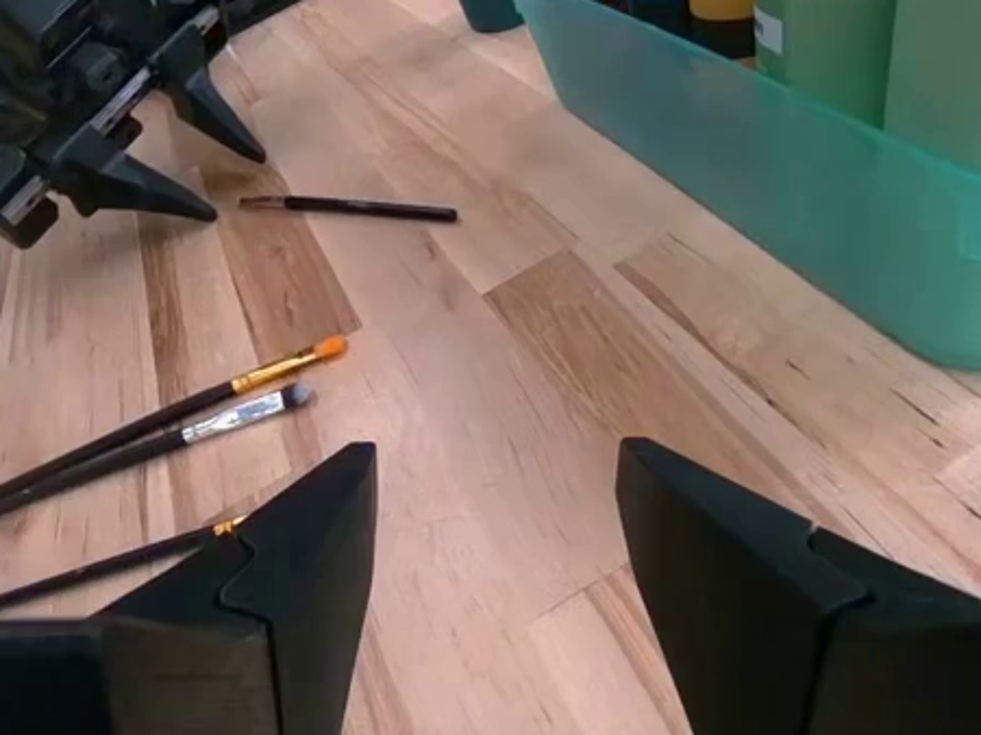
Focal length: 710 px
> A card covers exactly one half of the image, right or left. Which half must it be if the part of the green tray at (973, 257) is showing?
Left
> If the robot was trying to centre the paintbrush at (281, 401), did its aim overshoot to the right?
Yes
